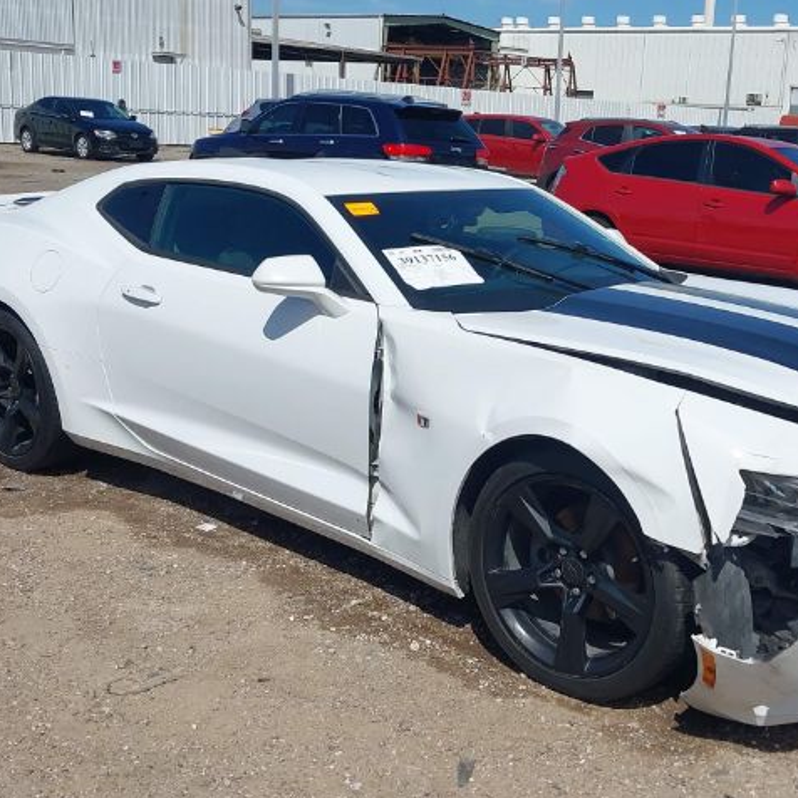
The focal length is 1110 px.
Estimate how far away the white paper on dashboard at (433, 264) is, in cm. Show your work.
Endpoints: (383, 251), (484, 280)
Real span ≈ 38.2 cm
Span in pixels = √((484 − 383)² + (280 − 251)²) = 105 px
Depth = focal length × real span / span in pixels = 1110 × 38.2 / 105 = 403.8 cm
